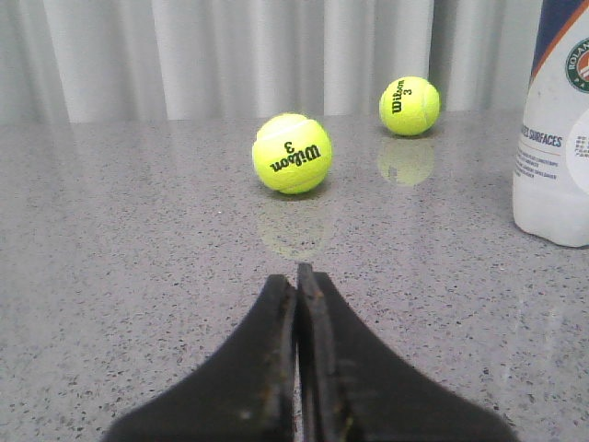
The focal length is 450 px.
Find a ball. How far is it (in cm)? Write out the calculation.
Position in the image: (409, 101)
Edge pixels: (379, 105), (439, 105)
Size in pixels = 439 − 379 = 60 px
Actual size ≈ 6.5 cm
Depth = focal length × actual size ÷ size in pixels = 450 × 6.5 ÷ 60 = 48.8 cm
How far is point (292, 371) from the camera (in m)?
0.07
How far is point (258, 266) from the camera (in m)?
0.28
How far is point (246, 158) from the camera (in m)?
0.48
